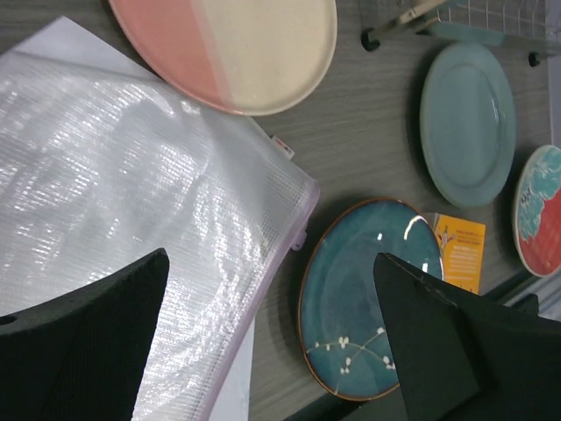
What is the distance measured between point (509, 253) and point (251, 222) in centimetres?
47.5

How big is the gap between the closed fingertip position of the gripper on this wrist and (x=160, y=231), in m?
0.15

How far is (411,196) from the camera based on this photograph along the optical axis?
0.43 metres

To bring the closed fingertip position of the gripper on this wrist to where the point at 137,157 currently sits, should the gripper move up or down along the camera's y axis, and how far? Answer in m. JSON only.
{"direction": "up", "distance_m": 0.059}

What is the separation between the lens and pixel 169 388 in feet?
0.91

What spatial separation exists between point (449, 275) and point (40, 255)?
1.445 feet

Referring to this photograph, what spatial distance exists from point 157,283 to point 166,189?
0.15m

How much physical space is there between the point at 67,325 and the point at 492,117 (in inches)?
23.26

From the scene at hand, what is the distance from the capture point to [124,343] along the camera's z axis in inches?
4.04

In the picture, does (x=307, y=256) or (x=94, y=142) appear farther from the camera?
(x=307, y=256)

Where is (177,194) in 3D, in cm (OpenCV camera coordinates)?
(-8.3, -1.4, 27.4)

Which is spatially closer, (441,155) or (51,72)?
(51,72)

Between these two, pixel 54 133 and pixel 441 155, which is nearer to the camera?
pixel 54 133

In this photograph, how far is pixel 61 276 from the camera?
23.4 centimetres

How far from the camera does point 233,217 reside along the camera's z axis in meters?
0.30

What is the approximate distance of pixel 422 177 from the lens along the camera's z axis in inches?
17.23

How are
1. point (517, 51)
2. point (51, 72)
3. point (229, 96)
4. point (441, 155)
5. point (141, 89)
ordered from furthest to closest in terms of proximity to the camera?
point (517, 51), point (441, 155), point (229, 96), point (141, 89), point (51, 72)

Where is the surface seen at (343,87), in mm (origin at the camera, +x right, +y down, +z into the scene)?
(66, -133, 366)

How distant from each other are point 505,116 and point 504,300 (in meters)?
0.29

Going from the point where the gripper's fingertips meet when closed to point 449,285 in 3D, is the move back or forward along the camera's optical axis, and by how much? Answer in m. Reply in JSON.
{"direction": "back", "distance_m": 0.048}

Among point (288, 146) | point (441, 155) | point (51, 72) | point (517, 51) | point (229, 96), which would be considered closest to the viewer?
point (51, 72)

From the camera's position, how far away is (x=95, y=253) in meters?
0.24

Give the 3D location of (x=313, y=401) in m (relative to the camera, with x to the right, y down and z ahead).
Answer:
(0.034, 0.200, 0.361)

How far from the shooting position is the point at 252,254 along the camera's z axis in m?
0.31

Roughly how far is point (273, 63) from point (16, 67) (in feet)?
0.64

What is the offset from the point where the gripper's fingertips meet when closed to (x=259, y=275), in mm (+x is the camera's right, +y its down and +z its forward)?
(-16, 40, 166)

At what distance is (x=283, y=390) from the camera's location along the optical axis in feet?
1.12
